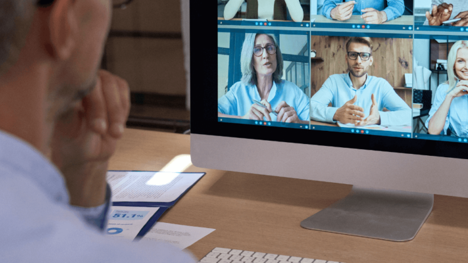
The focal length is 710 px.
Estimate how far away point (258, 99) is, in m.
1.113
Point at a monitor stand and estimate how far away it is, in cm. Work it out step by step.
Position in the image: (375, 215)
Endpoints: (301, 222), (430, 210)
Apparent span = sqrt((430 - 301)**2 + (222 - 210)**2) = 130 px
Physical span ~ 19.7 cm
Distance from the camera = focal length * physical span / apparent span = 710 * 19.7 / 130 = 107.6 cm
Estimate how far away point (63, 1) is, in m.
0.631
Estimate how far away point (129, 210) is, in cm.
110.3
